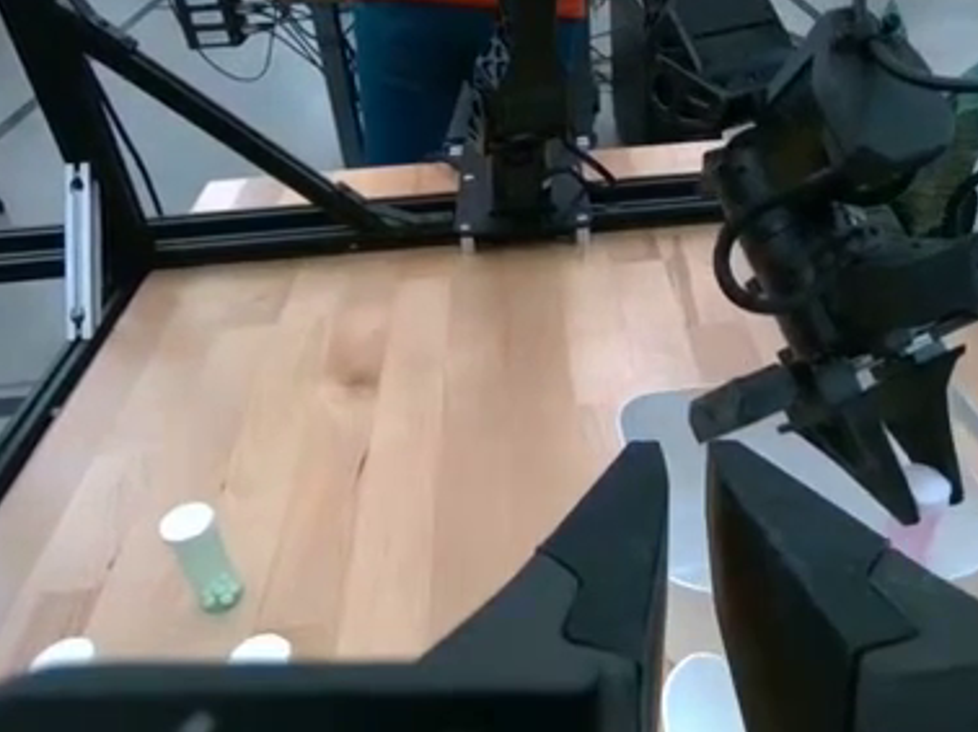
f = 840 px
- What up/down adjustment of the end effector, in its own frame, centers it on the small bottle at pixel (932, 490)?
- down by 16.9 cm
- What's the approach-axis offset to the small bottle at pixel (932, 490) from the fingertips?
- 27.6 cm
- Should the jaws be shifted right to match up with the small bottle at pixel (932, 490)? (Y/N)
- Y
